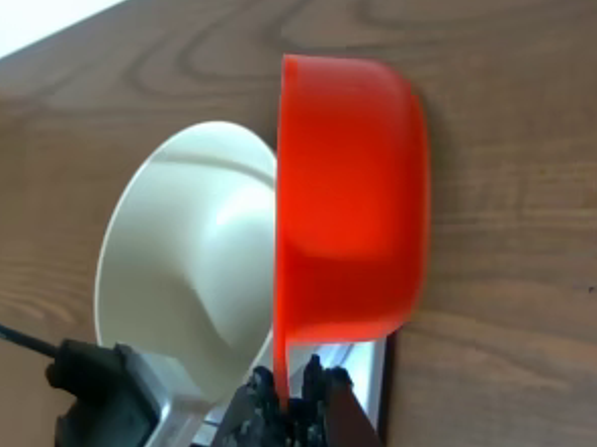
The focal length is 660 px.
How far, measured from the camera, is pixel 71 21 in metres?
0.77

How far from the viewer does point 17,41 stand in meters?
0.85

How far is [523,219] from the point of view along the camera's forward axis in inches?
13.87

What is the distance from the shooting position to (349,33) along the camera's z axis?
0.47m

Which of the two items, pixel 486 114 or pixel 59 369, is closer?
pixel 59 369

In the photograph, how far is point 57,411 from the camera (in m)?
0.59

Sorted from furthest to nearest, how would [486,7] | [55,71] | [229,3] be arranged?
[55,71], [229,3], [486,7]

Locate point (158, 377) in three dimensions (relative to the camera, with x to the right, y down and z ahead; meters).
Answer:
(-0.062, 0.068, 0.293)

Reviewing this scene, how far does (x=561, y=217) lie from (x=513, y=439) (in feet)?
0.37

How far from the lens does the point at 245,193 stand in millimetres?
424

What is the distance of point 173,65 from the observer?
0.61 m

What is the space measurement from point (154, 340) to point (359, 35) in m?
0.25

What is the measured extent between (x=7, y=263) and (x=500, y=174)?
1.912 ft

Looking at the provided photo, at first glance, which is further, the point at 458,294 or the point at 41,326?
the point at 41,326

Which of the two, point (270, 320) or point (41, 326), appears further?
point (41, 326)

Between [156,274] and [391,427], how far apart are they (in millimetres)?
178

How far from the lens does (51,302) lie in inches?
25.66

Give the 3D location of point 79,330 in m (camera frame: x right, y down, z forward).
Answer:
(-0.202, 0.099, 0.605)

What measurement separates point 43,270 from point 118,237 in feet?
0.97

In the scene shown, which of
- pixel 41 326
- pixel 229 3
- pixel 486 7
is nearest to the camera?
pixel 486 7

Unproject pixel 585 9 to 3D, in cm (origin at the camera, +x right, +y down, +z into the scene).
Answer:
(15.6, -11.7, 35.7)

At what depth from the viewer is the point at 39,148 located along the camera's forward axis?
2.476 feet

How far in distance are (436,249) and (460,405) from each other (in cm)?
8.6
